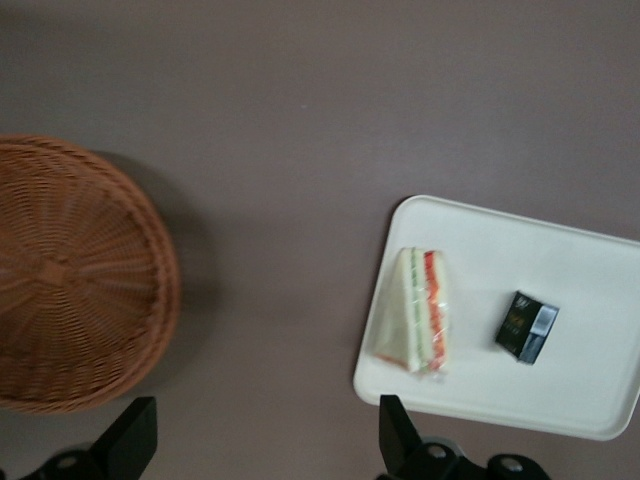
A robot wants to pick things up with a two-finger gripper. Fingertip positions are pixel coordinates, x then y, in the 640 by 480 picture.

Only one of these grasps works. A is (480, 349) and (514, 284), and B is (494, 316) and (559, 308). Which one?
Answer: B

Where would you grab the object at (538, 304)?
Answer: [[510, 358], [538, 292]]

